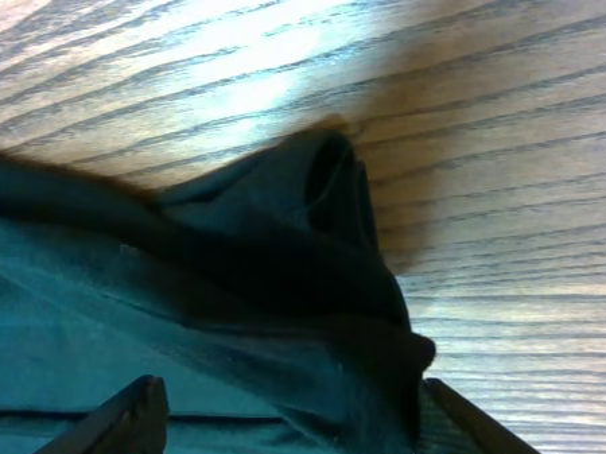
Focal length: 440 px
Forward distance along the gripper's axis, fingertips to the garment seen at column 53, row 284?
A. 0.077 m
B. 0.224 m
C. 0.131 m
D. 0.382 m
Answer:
A.
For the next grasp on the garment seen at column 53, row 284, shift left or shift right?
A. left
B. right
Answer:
A.
